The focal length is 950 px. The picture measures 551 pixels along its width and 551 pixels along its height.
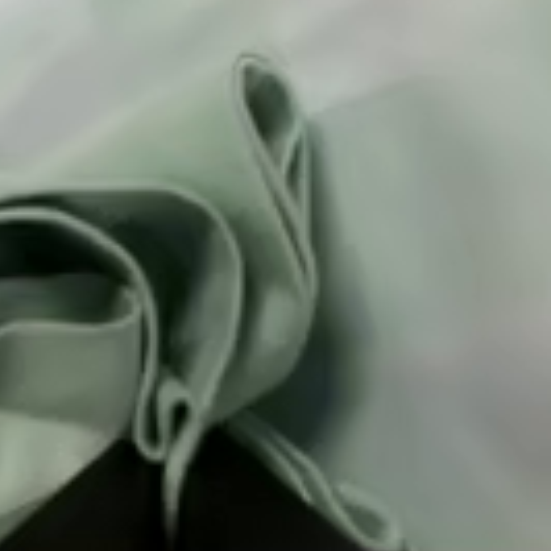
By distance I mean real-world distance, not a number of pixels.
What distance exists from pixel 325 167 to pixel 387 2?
0.03 metres

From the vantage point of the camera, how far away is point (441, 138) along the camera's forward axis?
0.483ft

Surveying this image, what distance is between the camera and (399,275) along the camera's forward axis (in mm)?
154

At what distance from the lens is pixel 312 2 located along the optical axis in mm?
157

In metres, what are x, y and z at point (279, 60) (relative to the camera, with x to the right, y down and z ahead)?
(0.001, -0.037, 0.162)

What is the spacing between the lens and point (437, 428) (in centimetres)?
15.3

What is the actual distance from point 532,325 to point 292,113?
51 millimetres

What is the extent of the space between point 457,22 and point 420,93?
0.038ft

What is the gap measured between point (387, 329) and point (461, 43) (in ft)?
0.15

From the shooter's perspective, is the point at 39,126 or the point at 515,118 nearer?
the point at 515,118

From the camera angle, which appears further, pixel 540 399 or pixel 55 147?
pixel 55 147

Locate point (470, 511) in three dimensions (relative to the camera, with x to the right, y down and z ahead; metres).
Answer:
(0.030, 0.036, 0.152)

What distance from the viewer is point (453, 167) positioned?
0.481ft

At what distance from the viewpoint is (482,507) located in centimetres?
15.0

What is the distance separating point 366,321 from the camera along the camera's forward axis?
0.16m

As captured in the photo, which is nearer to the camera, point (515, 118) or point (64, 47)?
point (515, 118)

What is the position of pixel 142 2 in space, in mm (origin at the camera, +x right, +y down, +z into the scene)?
(-25, -52, 179)

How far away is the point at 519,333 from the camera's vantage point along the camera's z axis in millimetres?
144

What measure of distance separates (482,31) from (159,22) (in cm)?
6.4

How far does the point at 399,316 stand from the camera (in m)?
0.15

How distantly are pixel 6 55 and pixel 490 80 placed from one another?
11.2 cm
